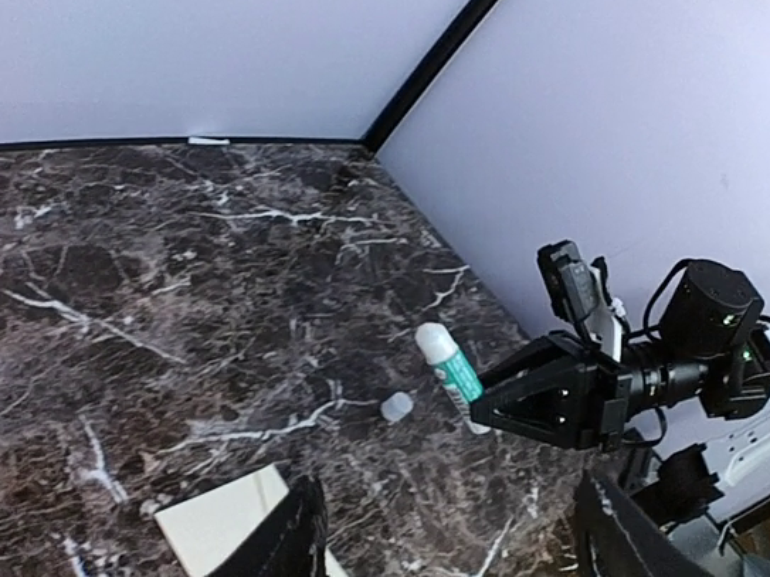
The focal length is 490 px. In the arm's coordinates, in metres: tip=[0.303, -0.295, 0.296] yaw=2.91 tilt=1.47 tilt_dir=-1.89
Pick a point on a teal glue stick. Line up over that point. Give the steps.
Teal glue stick: pixel (445, 357)
Spot straight below the gripper: below the image
Error right in the image ≈ 0.076 m
Error up in the image ≈ 0.166 m
Image right, in the arm's axes = (cos(yaw), sin(yaw)) = (cos(2.91), sin(2.91)) = (-0.973, 0.230)
Image up, in the arm's axes = (-sin(yaw), cos(yaw)) = (-0.230, -0.973)
Move = error right × image right + error up × image up = 0.076 × (-0.973, 0.230) + 0.166 × (-0.230, -0.973) = (-0.112, -0.144) m
Goal = tip + move = (0.303, -0.295) + (-0.112, -0.144) = (0.191, -0.439) m
Length of the move = √((-0.112)² + (-0.144)²) = 0.182 m
Lined up before moving (within 0.02 m)? 0.182 ≥ 0.02, so no
